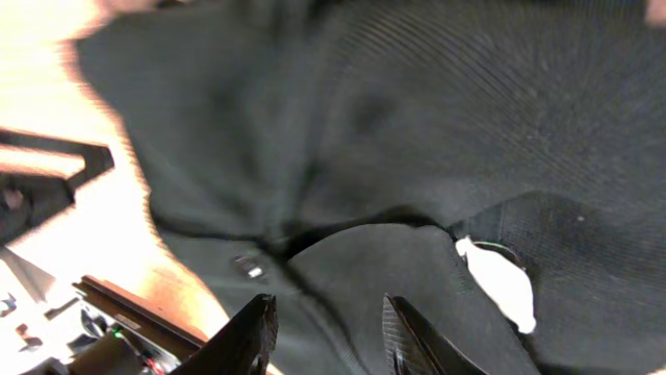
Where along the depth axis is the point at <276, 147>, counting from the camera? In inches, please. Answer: Approx. 6.3 in
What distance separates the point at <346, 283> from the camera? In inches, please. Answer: Approx. 6.7 in
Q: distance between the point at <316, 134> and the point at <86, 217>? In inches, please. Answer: Approx. 12.9 in
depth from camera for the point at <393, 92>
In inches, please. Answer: Approx. 4.9 in
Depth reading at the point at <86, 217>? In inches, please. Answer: Approx. 13.8 in
